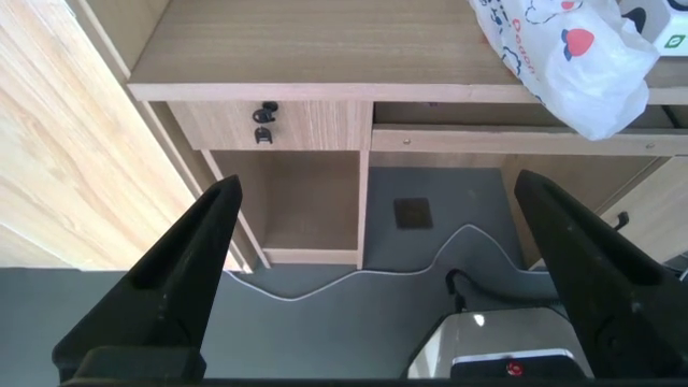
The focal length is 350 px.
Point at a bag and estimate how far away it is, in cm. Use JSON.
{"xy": [574, 49], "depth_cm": 34.7}
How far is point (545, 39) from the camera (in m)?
0.36
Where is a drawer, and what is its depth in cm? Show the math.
Pixel: (314, 125)
Endpoints: (181, 125), (371, 125)
Size in the image = 371 - 181 = 190 px
Actual size ≈ 28.3 cm
Distance = focal length · actual size / size in the image = 350 · 28.3 / 190 = 52.1 cm
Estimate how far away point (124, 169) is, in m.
0.59
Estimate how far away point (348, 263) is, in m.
1.05
